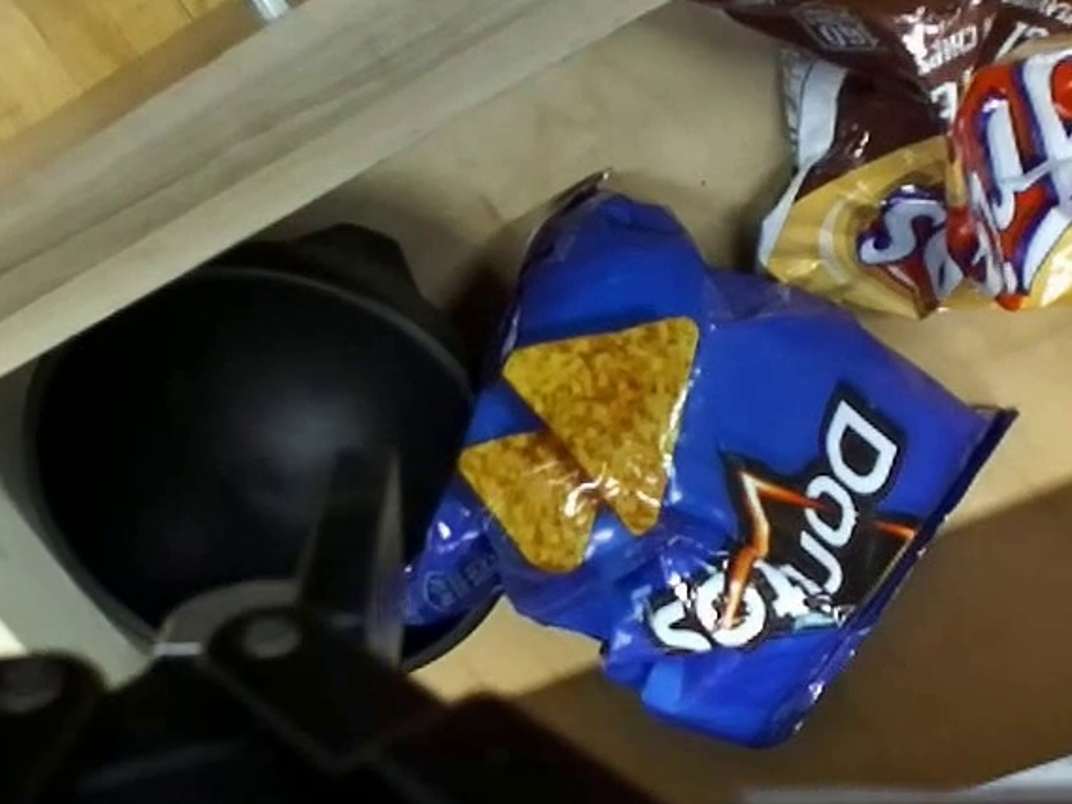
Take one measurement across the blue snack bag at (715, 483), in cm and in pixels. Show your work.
Real span: about 9.9 cm
Edge pixels: (479, 395), (916, 558)
Span in the image = sqrt((916 - 479)^2 + (558 - 395)^2) = 466 px
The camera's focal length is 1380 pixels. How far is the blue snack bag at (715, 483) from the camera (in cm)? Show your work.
Depth = focal length * real span / span in the image = 1380 * 9.9 / 466 = 29.3 cm
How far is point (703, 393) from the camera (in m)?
0.285
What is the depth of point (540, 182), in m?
0.355
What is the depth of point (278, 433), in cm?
35.4
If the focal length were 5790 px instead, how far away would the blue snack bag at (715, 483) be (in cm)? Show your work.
Depth = focal length * real span / span in the image = 5790 * 9.9 / 466 = 123.0 cm
